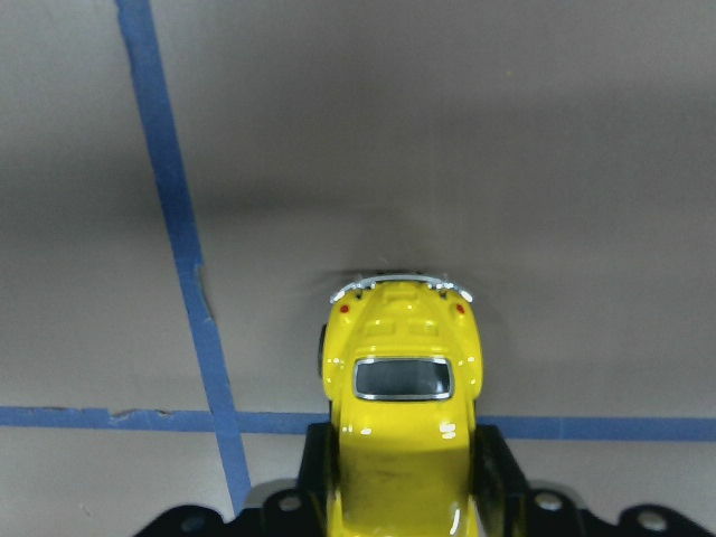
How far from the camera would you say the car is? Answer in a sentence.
That's 13.5 cm.
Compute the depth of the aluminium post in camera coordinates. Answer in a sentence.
I can't see the aluminium post here.
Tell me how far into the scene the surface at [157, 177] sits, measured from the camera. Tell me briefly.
16.2 cm, roughly.
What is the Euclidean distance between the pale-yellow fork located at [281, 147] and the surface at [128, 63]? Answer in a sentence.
I can't spot any pale-yellow fork.
